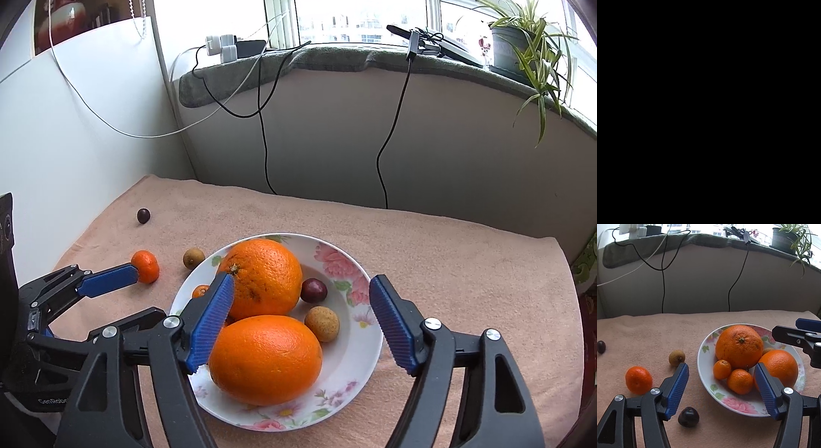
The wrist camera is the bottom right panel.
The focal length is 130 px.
Who's closer to the camera, the small mandarin located at (721,369) or the floral plate located at (739,405)? The floral plate.
need width of the small mandarin located at (721,369)
In metres, please. 0.025 meters.
